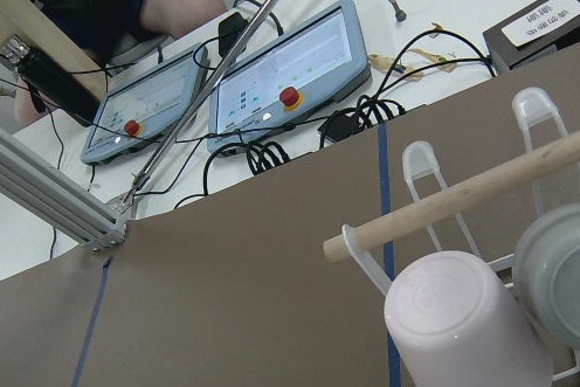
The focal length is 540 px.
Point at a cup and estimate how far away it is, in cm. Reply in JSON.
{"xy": [475, 357], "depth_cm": 24.5}
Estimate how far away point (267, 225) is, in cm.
59.9
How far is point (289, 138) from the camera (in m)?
0.833
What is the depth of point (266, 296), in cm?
54.4
